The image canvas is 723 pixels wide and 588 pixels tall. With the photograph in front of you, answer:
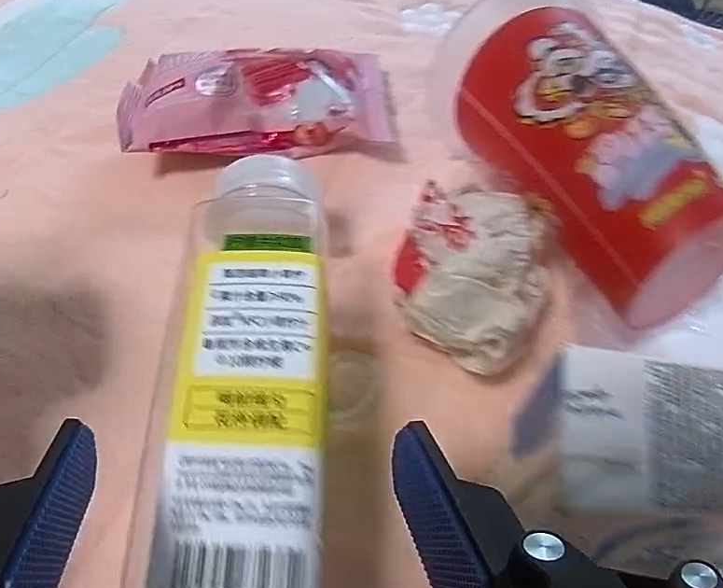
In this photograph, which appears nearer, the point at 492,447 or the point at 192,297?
the point at 192,297

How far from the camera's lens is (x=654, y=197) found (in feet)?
0.496

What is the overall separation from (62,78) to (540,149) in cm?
28.5

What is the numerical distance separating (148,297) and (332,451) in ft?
0.302

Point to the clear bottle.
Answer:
(249, 392)

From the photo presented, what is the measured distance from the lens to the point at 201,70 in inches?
9.45

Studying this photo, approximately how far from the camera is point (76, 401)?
17.9 cm

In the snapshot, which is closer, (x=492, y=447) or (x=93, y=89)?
(x=492, y=447)

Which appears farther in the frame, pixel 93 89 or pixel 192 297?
pixel 93 89

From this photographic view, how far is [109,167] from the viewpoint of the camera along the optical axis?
0.251 meters

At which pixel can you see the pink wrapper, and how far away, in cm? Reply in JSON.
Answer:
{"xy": [254, 103], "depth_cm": 24.4}

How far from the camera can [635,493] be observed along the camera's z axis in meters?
0.110

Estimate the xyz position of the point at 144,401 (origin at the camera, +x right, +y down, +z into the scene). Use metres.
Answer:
(-0.072, 0.037, 0.182)

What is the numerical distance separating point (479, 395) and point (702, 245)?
88mm

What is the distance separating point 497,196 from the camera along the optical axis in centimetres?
18.6

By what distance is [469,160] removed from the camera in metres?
0.257

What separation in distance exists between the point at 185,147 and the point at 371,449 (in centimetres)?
14.8

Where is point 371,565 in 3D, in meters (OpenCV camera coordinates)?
(0.006, 0.079, 0.155)

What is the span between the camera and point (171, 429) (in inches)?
4.83
